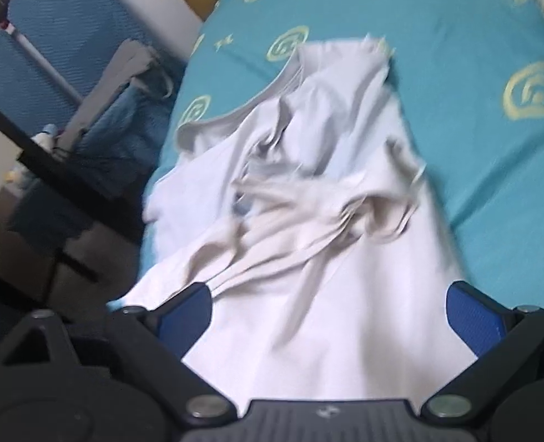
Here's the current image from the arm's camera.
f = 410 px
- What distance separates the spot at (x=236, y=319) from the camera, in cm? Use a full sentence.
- From the viewpoint of this photo, the spot at (x=236, y=319) is 32.7 centimeters away.
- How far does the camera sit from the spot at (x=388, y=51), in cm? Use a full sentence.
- The camera is separated from the spot at (x=388, y=51) by 41.4 centimeters.
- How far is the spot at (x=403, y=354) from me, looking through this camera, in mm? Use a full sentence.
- From the lens, the spot at (x=403, y=354) is about 223 millimeters away.
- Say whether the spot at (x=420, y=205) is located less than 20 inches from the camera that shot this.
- Yes
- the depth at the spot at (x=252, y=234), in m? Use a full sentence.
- In this image, the depth of the spot at (x=252, y=234) is roughly 0.321 meters.
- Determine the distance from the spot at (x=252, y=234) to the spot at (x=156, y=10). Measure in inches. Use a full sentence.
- The actual distance between the spot at (x=252, y=234) and the spot at (x=156, y=10) is close to 48.5 inches.
